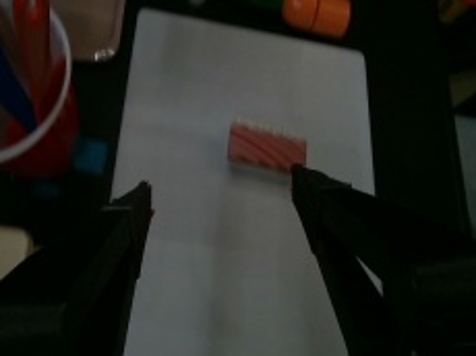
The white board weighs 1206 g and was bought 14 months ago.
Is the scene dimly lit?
Yes, it is

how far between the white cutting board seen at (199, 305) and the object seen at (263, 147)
About 12.2 centimeters, straight-line.

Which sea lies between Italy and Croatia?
The Adriatic Sea lies between Italy and Croatia.

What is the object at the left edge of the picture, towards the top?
A red container with a white rim

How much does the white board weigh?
1206 g

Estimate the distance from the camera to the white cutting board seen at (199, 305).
Approximately 29.4 centimeters.

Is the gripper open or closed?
The gripper is open, with a wide gap between its fingers.

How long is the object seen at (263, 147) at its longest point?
around 7.3 centimeters

